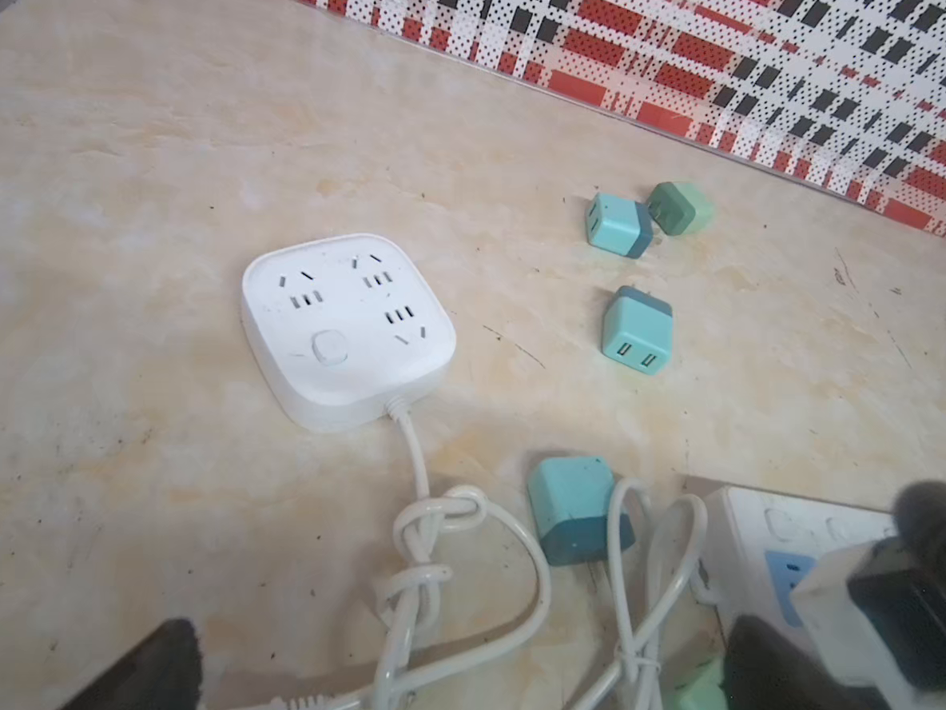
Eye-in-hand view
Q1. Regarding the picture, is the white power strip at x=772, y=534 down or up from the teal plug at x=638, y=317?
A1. Down.

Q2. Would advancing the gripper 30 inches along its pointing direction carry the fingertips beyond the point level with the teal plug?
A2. Yes.

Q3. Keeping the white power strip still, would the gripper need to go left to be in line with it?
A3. No.

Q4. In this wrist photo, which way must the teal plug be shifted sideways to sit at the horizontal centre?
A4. Left.

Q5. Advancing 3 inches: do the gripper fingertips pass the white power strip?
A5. No.

